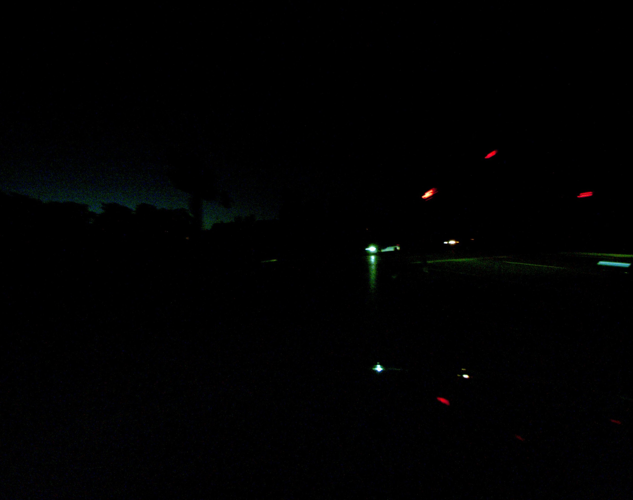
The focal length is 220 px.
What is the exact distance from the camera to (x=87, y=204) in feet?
135

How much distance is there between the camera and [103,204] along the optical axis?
3753 centimetres

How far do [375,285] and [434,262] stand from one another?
8.41m

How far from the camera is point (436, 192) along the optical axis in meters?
47.8

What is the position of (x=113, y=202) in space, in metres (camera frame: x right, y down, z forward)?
(-37.07, -9.02, 40.42)

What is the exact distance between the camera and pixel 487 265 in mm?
12226

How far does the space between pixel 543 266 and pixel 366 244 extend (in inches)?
1170

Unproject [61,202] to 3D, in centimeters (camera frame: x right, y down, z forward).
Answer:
(-4611, -893, 3999)

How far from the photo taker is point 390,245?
26.8 metres

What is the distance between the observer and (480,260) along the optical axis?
14.4 meters

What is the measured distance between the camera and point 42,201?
133 feet

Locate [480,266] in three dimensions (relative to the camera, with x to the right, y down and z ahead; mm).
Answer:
(8706, 777, 11873)

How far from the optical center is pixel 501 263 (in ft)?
41.4

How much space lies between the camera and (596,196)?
1296 cm
